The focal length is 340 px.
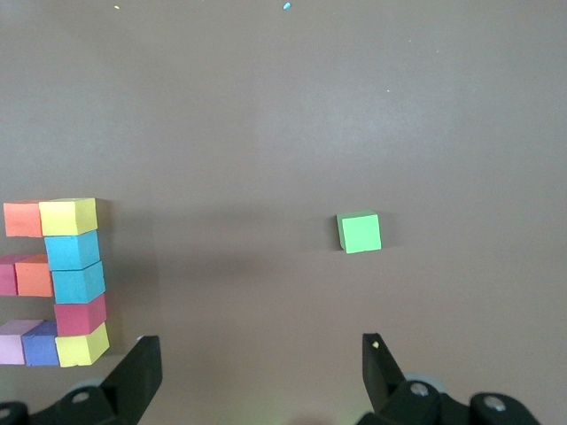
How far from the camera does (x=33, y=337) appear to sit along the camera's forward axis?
622 millimetres

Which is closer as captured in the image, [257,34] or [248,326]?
[257,34]

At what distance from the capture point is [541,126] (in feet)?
1.906

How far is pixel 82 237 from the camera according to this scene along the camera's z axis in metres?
0.599

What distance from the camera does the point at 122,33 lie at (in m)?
0.582

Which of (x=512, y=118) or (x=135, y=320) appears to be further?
(x=135, y=320)

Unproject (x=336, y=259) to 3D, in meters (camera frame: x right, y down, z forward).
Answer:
(0.093, 0.085, 0.633)

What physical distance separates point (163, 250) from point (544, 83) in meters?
0.728

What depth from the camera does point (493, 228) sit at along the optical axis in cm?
61.2

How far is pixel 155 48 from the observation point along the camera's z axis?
58.4cm

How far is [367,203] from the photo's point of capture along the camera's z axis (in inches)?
24.19

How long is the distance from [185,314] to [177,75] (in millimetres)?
442

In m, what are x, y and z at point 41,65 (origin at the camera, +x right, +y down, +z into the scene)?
(-0.429, -0.261, 0.596)

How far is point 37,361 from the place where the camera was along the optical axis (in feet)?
2.068

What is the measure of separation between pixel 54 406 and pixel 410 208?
0.593 m

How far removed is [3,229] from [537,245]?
39.24 inches

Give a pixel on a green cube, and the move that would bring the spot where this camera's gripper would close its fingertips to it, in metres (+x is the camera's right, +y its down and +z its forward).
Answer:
(358, 233), offset (0.131, -0.028, 0.402)
